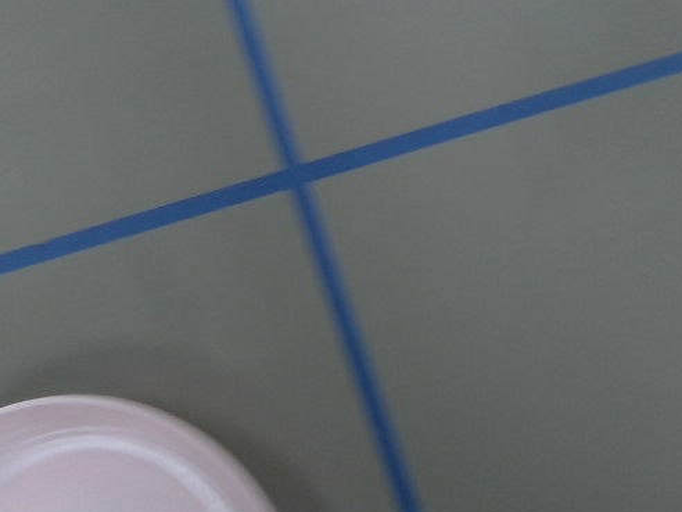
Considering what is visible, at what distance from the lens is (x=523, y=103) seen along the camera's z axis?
33.0cm

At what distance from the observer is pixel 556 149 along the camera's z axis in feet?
1.081

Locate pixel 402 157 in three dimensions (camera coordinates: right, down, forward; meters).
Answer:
(0.032, -0.051, 0.333)

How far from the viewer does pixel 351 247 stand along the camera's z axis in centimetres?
33.3

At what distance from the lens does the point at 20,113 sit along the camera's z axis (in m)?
0.344

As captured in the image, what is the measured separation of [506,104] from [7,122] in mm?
265

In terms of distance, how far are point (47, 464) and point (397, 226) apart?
210 mm

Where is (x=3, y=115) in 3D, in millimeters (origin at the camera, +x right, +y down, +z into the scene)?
(-182, -75, 344)

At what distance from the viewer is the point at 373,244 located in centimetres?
33.2

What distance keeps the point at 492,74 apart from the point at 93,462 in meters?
0.281

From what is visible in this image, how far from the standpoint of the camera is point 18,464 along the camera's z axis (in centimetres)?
32.1

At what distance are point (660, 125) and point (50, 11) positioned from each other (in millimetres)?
328

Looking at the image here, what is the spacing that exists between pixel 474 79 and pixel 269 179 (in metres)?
0.119

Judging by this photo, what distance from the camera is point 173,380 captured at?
33.6cm

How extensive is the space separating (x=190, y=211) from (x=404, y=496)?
18.0cm

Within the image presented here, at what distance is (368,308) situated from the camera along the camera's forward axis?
1.082 feet

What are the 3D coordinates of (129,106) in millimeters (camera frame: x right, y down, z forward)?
(-113, -80, 341)

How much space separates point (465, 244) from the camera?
329mm
